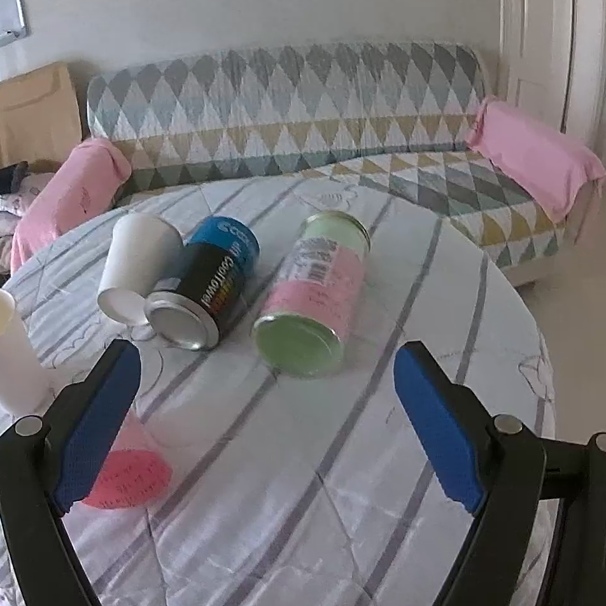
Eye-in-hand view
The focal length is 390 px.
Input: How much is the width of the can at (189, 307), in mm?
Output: 58 mm
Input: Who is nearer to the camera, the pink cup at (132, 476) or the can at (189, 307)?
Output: the pink cup
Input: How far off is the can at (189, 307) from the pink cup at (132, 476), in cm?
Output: 12.5 cm
